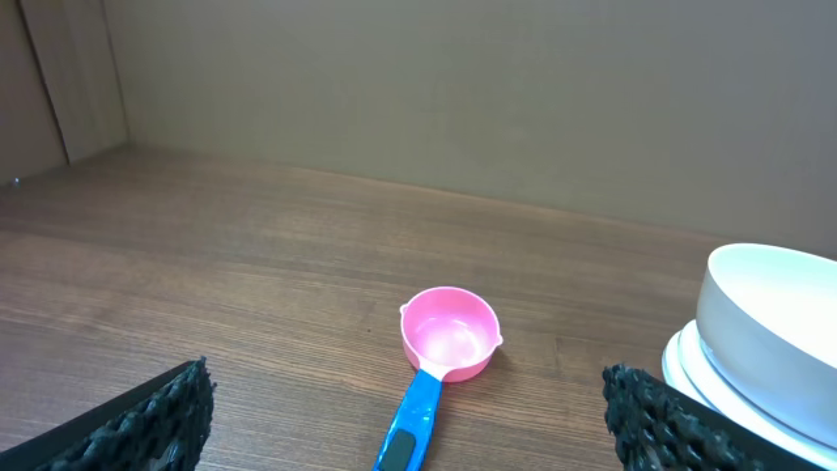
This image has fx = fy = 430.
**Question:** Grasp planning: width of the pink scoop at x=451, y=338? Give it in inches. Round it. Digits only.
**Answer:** 3

